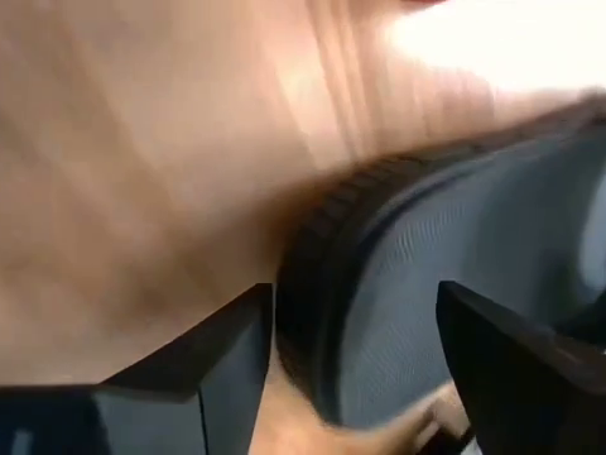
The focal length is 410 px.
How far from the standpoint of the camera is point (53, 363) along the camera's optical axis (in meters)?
0.089

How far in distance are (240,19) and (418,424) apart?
17.7cm

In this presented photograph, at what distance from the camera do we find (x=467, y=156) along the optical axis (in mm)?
121

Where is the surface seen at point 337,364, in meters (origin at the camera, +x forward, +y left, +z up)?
(0.112, -0.010, -0.037)

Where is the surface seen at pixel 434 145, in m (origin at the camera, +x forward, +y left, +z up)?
(0.131, -0.043, 0.026)

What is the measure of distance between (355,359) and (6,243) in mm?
88

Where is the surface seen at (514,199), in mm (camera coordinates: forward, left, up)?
(137, -72, 10)

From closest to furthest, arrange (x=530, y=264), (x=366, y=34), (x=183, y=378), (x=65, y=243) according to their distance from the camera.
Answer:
(x=183, y=378), (x=65, y=243), (x=366, y=34), (x=530, y=264)

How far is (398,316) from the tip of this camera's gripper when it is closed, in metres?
0.022

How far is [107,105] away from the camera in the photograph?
0.079 meters

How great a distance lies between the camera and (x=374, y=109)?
0.113 meters

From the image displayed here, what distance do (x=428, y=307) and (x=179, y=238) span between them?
82mm

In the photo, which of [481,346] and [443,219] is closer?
[481,346]

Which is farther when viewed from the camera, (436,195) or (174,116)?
(436,195)

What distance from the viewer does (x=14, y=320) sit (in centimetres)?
8.3

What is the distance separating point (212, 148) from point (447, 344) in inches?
2.80

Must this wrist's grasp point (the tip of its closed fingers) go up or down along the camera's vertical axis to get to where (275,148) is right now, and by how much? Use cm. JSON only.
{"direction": "up", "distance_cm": 3.8}

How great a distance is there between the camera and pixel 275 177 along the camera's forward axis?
0.340 feet

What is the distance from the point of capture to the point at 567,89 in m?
0.159

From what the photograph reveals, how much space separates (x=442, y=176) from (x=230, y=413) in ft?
0.264

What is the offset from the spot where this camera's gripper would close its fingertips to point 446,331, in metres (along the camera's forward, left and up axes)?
(-0.011, -0.019, -0.006)

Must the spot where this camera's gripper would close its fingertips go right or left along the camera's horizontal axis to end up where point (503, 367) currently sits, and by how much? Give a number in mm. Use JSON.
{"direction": "right", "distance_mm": 21}

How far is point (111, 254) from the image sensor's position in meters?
0.089

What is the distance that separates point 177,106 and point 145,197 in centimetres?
2.0

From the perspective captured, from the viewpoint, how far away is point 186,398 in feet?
0.178

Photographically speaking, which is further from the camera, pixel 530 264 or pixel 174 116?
pixel 530 264

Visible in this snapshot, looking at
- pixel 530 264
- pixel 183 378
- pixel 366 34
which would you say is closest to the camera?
pixel 183 378
